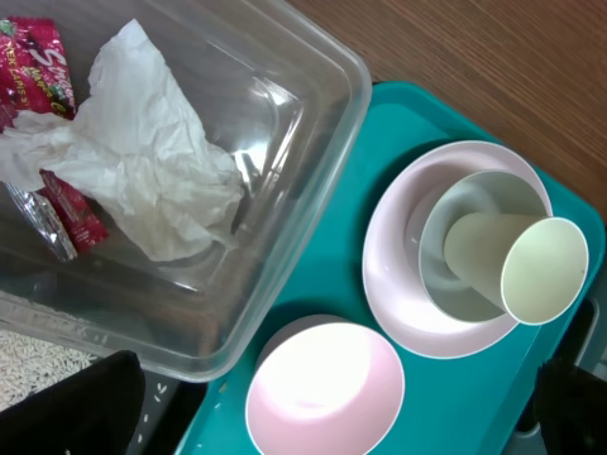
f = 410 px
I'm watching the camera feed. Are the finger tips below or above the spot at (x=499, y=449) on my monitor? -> The finger tips appear above the spot at (x=499, y=449) in the picture.
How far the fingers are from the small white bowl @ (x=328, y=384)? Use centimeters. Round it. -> Around 26 centimeters, I'd say.
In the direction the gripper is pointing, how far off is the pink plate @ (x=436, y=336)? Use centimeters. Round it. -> Approximately 21 centimeters.
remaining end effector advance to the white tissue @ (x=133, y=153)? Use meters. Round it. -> I'd say 0.16 meters.
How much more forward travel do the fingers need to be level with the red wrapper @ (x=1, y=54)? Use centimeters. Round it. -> Close to 17 centimeters.
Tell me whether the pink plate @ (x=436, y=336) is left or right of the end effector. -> The pink plate @ (x=436, y=336)? right.
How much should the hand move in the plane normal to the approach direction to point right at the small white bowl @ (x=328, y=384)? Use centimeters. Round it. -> Go 1 centimeter left and 19 centimeters down.
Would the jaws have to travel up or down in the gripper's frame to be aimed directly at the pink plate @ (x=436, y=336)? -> For pointing at the pink plate @ (x=436, y=336), the required vertical shift in the gripper frame is down.
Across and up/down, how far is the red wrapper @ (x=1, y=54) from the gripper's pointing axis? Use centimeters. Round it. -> It's 18 centimeters left and 6 centimeters up in the gripper's frame.
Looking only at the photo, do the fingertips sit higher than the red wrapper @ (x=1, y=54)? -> No.
